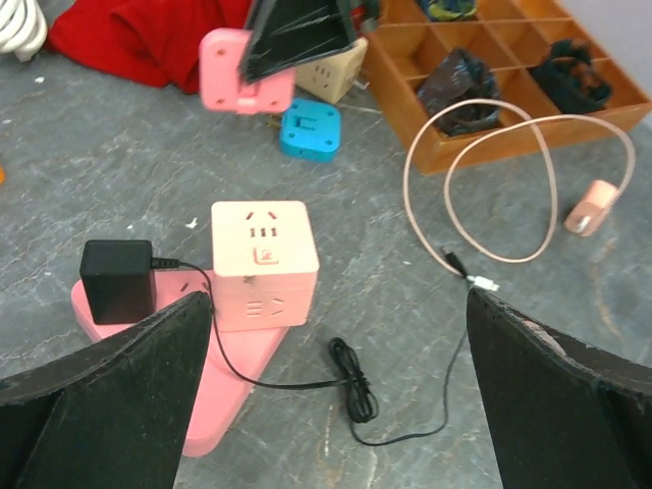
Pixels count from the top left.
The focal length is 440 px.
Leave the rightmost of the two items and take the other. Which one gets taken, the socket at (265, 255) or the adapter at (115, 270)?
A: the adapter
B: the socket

A

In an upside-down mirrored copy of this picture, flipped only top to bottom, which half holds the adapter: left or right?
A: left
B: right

A

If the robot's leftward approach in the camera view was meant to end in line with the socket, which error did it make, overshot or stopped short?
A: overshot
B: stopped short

B

